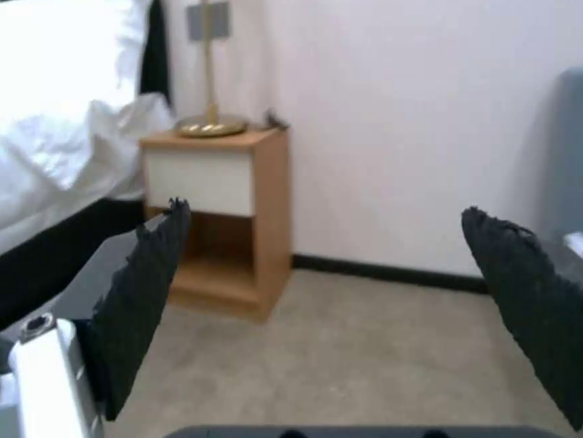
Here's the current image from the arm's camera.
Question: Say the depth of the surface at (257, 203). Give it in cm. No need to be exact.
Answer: 95

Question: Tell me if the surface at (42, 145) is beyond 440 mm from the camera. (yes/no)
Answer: yes

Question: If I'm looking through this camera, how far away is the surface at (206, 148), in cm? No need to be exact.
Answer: 93

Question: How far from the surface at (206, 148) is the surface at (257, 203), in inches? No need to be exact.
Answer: 7

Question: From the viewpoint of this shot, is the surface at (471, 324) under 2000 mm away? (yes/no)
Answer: yes

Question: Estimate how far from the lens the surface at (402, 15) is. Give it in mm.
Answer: 1005

